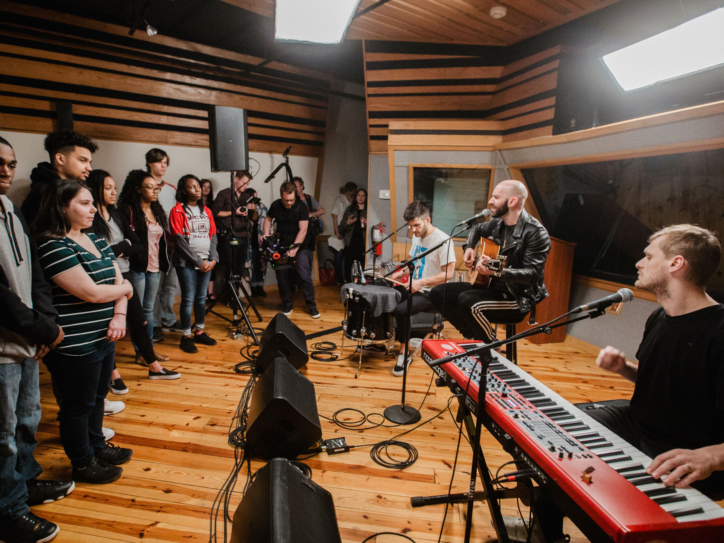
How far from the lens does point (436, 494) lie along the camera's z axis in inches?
83.6

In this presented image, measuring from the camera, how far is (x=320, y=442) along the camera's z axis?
2489 millimetres

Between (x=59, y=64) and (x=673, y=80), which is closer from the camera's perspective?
(x=673, y=80)

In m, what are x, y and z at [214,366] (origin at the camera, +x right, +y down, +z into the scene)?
(-1.39, 0.89, 3.61)

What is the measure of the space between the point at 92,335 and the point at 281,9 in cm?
326

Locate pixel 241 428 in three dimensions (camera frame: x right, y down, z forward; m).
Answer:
(-0.81, 1.05, 2.59)

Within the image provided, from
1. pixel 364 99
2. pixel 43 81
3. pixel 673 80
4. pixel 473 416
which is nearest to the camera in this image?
pixel 473 416

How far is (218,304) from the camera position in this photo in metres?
5.64

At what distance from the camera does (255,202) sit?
5.31 metres

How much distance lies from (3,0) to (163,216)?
265cm

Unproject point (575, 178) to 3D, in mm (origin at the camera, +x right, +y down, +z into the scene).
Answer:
(2296, -1005, 4349)

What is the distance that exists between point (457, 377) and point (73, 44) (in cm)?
525

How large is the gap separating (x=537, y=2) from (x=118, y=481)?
4799 mm

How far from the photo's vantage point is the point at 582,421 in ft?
5.12

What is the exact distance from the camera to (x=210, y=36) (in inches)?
195

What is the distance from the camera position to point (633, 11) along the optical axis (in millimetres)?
3331

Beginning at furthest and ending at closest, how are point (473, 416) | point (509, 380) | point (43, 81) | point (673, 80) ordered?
1. point (43, 81)
2. point (673, 80)
3. point (473, 416)
4. point (509, 380)

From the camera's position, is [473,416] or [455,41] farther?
[455,41]

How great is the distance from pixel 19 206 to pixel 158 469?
406 centimetres

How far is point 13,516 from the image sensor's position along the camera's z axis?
63.3 inches

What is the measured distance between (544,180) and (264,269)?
3.95 m

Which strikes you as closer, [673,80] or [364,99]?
[673,80]

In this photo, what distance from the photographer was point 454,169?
5146mm
